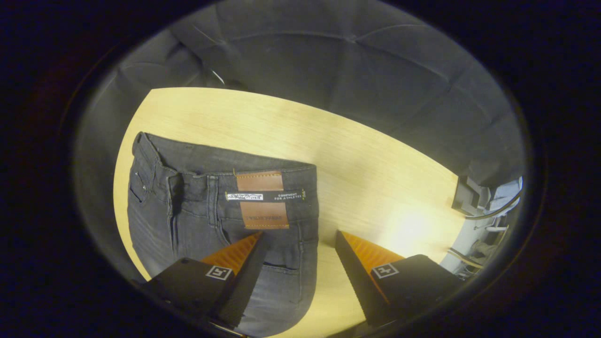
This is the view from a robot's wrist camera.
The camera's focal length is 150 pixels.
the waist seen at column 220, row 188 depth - 5 in.
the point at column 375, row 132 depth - 6 in.
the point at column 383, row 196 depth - 6 in.
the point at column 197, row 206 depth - 5 in.
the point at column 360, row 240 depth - 4 in.
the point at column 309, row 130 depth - 6 in.
